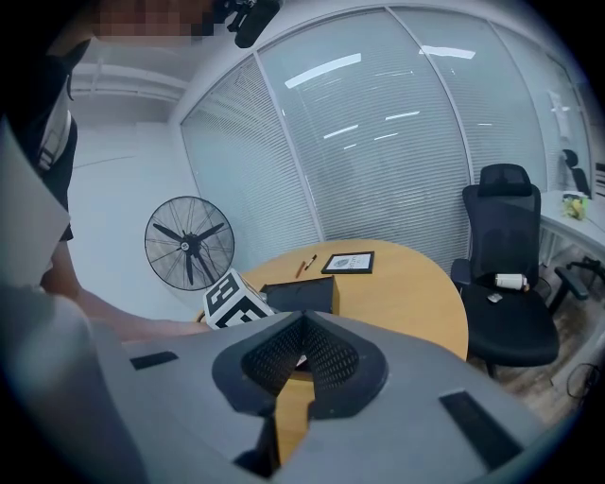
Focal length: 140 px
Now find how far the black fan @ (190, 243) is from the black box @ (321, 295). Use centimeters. Best guess: 111.6cm.
